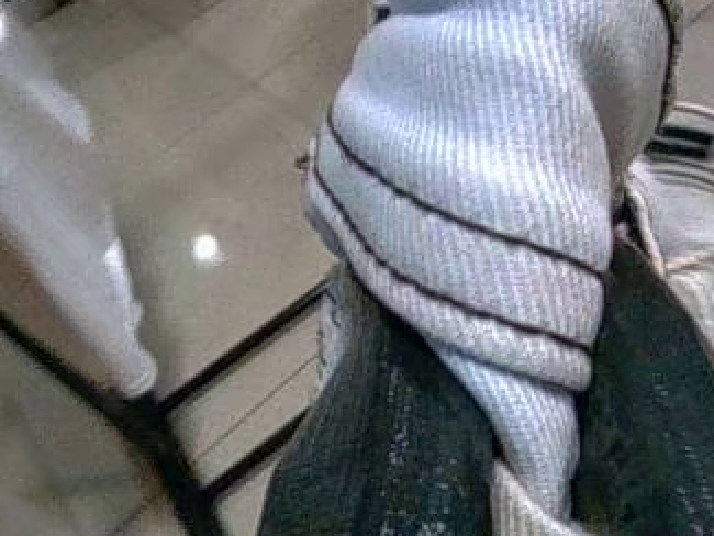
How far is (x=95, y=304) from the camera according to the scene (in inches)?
33.20

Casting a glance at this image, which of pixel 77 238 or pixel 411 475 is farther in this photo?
pixel 77 238

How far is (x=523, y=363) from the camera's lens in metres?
0.063

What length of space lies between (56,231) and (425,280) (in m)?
0.773

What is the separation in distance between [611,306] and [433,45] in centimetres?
2.6

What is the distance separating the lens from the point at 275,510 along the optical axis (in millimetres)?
63

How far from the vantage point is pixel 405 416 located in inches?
2.44

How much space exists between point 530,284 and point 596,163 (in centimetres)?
1.2

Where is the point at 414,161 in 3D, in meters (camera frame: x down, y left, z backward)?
(-0.008, -0.005, -0.070)

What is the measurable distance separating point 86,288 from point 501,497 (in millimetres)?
808

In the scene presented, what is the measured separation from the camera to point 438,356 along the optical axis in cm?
6.7

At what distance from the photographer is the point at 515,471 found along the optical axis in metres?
0.065

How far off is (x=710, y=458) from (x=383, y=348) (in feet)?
0.080

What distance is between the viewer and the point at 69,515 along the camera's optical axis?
1120 millimetres

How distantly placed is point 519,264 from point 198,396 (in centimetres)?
109.3

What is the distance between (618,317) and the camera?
0.070 meters

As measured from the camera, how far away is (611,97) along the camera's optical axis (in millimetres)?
73

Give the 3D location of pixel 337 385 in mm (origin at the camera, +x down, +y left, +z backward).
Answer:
(9, 1, -67)

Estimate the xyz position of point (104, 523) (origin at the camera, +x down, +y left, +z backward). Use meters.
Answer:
(0.294, 0.289, -1.087)
